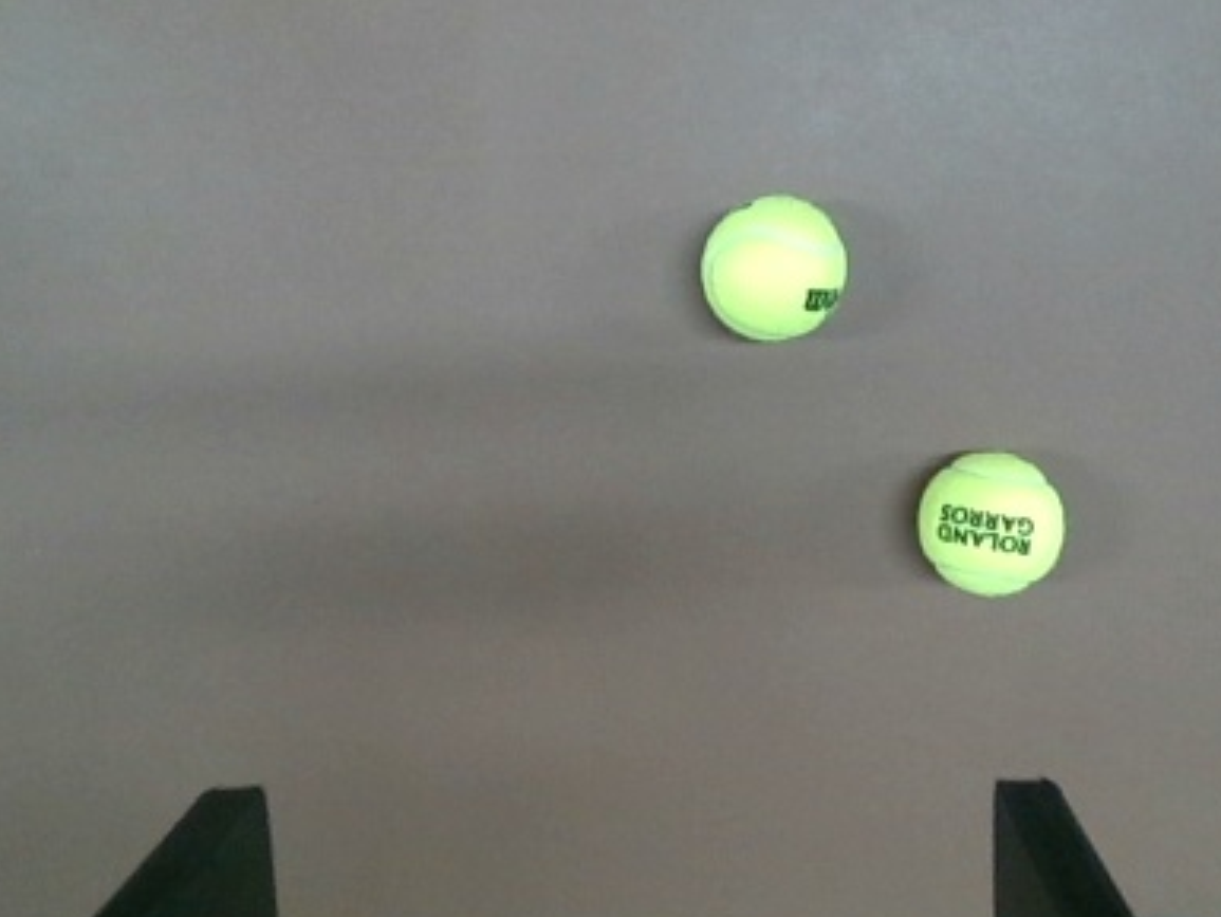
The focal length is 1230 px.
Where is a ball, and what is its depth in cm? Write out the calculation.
Location: (775, 258)
Endpoints: (702, 269), (845, 269)
Span in pixels = 845 - 702 = 143 px
Actual span ≈ 6.6 cm
Distance = focal length × actual span / span in pixels = 1230 × 6.6 / 143 = 56.8 cm
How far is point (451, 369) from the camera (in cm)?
62.8
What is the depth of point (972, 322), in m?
0.613
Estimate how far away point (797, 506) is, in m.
0.631
